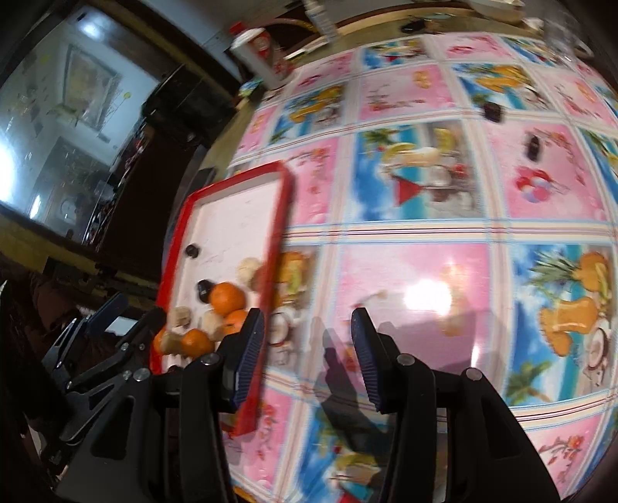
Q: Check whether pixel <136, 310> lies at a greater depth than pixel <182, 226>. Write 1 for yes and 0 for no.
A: 1
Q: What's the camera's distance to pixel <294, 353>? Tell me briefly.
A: Pixel <294, 353> sits 20.0 centimetres from the camera.
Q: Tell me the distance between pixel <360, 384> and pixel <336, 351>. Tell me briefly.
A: From pixel <360, 384> to pixel <336, 351> it is 3.5 centimetres.
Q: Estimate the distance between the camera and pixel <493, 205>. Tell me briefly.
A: The range from the camera to pixel <493, 205> is 14.9 centimetres.
